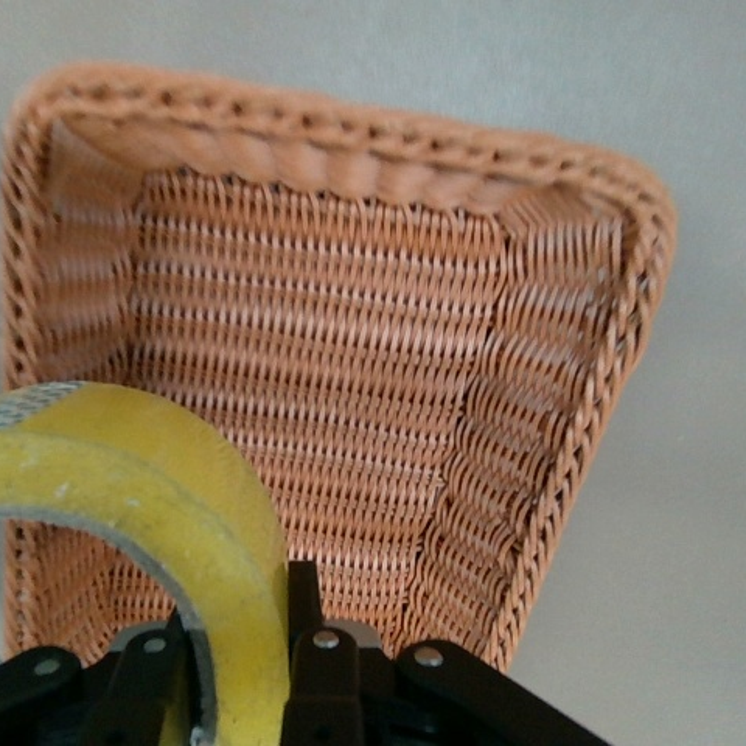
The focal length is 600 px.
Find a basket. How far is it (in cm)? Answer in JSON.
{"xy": [404, 303], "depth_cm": 28.3}
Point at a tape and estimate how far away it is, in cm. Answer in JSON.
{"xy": [111, 462], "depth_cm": 10.9}
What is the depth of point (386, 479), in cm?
31.7
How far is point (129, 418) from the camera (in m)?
0.128
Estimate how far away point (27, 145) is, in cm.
20.5
